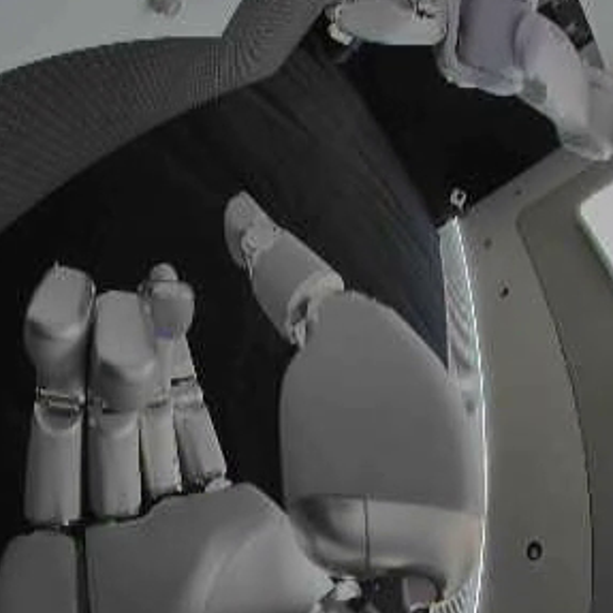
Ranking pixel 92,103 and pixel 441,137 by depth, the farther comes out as pixel 441,137.
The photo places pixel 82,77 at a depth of 152 millimeters.
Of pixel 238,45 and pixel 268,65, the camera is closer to pixel 238,45.
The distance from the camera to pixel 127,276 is 596 millimeters.
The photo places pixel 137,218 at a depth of 651 millimeters.
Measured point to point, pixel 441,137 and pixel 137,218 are 2776 millimeters apart.
